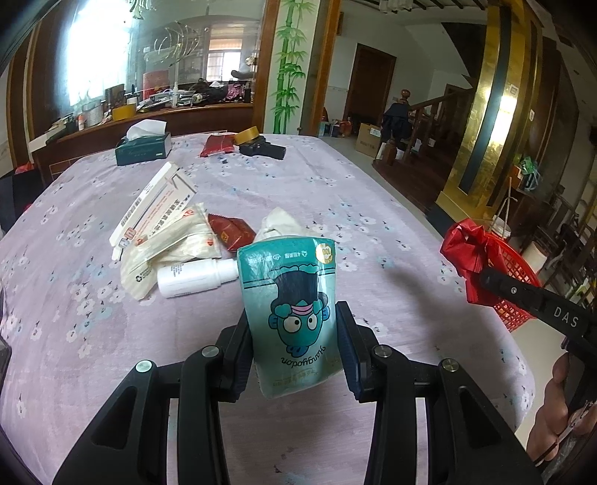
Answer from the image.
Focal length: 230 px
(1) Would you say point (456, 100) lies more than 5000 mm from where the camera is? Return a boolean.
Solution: false
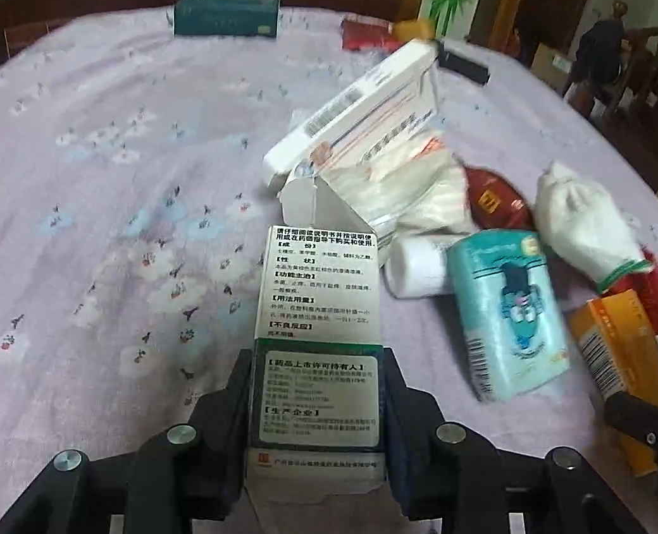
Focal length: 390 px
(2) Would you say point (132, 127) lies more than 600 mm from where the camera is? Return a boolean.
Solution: false
